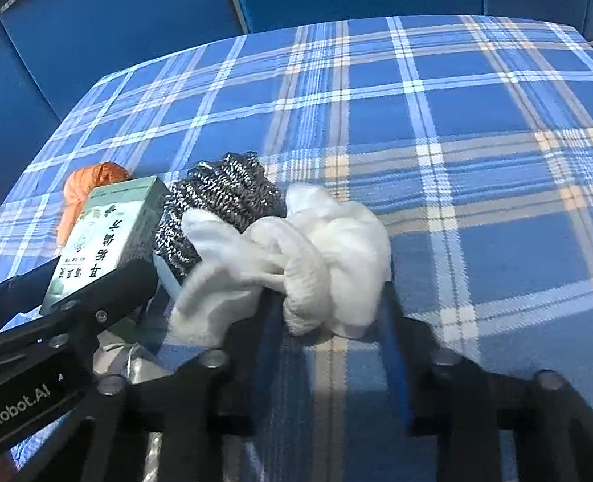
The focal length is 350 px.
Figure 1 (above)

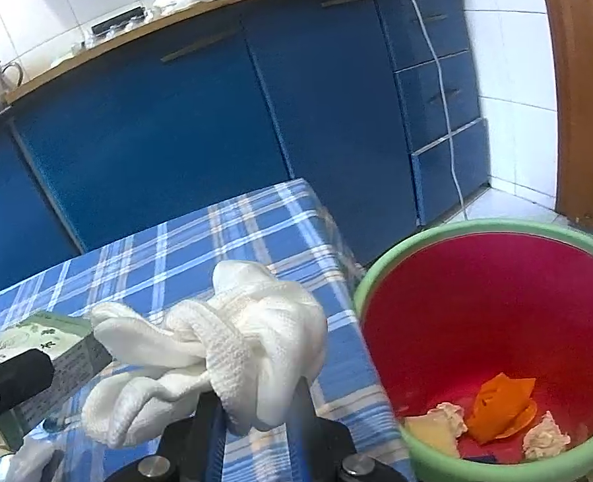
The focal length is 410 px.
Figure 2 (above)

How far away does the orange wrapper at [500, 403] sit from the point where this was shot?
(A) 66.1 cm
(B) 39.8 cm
B
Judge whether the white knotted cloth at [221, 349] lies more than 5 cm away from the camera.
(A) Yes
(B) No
A
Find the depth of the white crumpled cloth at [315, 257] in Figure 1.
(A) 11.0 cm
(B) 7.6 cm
A
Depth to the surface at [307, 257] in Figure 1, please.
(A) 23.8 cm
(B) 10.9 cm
B
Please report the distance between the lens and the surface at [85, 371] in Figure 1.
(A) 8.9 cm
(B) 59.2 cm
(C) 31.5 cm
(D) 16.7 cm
A
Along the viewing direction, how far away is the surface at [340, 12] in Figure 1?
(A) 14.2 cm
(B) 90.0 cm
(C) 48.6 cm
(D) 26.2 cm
C
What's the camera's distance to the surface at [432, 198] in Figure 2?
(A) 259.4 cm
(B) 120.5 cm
B
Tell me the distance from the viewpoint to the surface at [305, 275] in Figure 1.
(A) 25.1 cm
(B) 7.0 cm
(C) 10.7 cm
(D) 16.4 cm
C
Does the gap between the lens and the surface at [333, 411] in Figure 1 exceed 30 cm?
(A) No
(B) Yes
A
